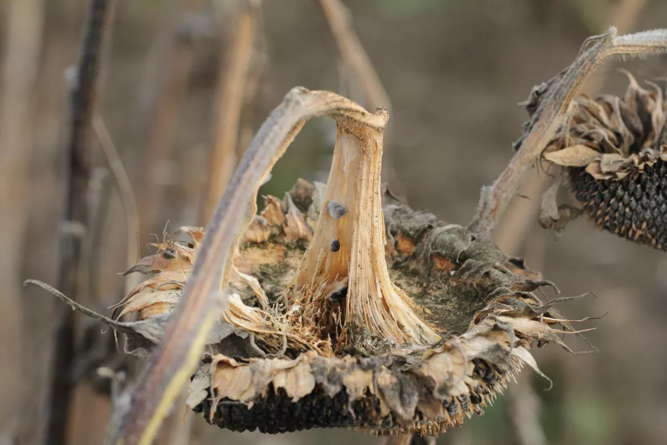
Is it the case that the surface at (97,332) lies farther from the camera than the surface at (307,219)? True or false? True
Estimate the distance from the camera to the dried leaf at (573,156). 46.9 centimeters
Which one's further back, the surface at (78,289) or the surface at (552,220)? The surface at (78,289)
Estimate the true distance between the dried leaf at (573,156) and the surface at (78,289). 31.2 centimeters
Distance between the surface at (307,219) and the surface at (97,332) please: 21.8 centimeters
